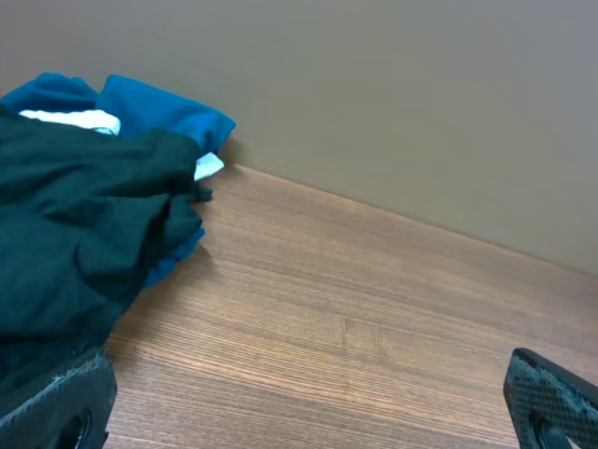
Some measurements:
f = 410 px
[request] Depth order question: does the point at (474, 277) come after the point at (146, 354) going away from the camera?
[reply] Yes.
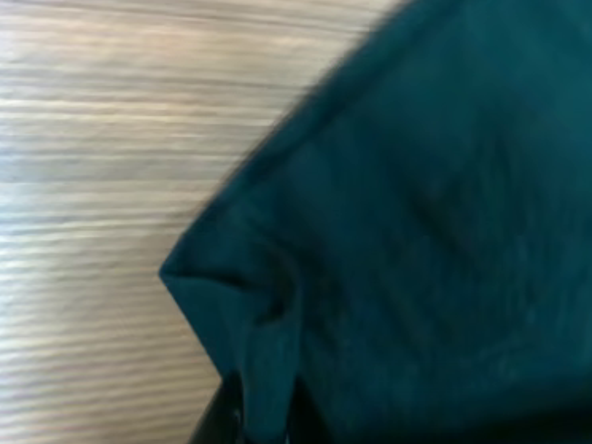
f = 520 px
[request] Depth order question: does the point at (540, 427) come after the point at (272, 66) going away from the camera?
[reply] Yes.
